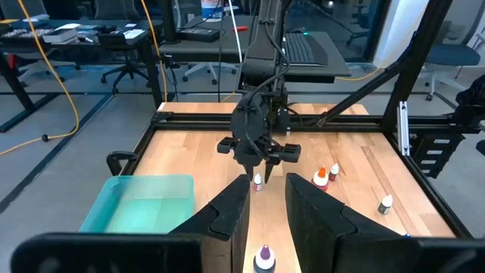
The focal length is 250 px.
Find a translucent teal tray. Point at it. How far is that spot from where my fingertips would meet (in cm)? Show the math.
Where the fingertips would meet: at (267, 181), depth ≈ 11.0 cm
Translucent teal tray: at (144, 204), depth ≈ 55.0 cm
Forward = object depth - fingertip depth = 55.0 - 11.0 = 44.0 cm
Right of the fingertips ≈ -23.6 cm
Down from the fingertips ≈ 12.9 cm
Distance = sqrt(forward^2 + right^2 + down^2) = sqrt(44.0^2 + (-23.6)^2 + 12.9^2) = 51.6 cm
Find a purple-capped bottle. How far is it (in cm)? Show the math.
Position in the image: (265, 260)
Edges: (254, 258), (275, 258)
Size in the image = 275 - 254 = 21 px
Actual size ≈ 3.1 cm
Depth = focal length * actual size / size in the image = 250 * 3.1 / 21 = 36.9 cm
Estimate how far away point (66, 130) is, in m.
2.23
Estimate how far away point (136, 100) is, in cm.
266.9
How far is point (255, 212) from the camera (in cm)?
53.4
